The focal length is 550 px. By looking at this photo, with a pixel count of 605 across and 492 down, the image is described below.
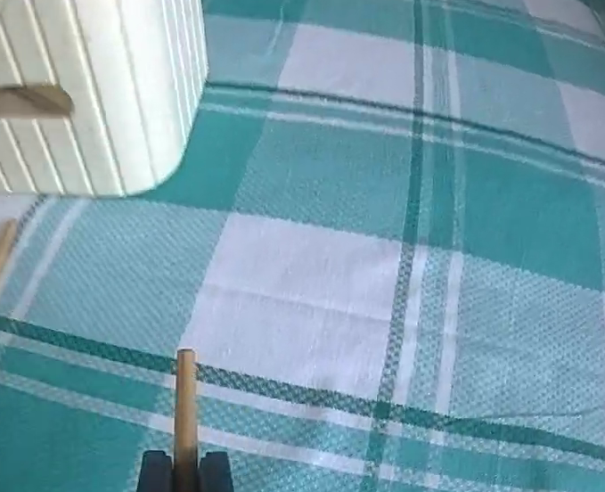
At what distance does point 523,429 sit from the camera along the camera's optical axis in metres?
0.186

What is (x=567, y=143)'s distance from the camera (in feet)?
0.961

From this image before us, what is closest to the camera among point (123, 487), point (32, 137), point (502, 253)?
point (123, 487)

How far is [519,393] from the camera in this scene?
0.196 meters

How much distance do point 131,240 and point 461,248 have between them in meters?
0.144

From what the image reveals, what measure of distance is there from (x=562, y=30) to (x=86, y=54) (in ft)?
1.231

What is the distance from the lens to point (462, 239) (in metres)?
0.240

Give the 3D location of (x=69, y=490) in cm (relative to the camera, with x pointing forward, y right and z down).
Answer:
(15.9, -7.7, 8.2)

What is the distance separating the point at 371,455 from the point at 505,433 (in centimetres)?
5.3

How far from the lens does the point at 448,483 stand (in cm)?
17.3

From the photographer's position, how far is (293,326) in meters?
0.207

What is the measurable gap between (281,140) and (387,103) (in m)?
0.069

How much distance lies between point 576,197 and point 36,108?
26.2 cm

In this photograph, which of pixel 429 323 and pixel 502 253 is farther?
pixel 502 253

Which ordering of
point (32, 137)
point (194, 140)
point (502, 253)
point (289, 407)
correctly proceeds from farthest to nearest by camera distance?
point (194, 140) > point (502, 253) > point (32, 137) > point (289, 407)

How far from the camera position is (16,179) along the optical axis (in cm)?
23.2

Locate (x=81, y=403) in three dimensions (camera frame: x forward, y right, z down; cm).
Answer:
(18.0, -7.9, 5.6)

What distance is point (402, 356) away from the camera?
0.202m

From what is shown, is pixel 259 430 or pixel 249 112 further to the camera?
pixel 249 112

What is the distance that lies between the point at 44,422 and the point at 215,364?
67mm

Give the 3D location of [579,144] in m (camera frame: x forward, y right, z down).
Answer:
(0.294, 0.167, -0.064)

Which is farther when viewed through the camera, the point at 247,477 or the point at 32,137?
the point at 32,137

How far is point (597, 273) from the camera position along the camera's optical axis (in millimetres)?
236
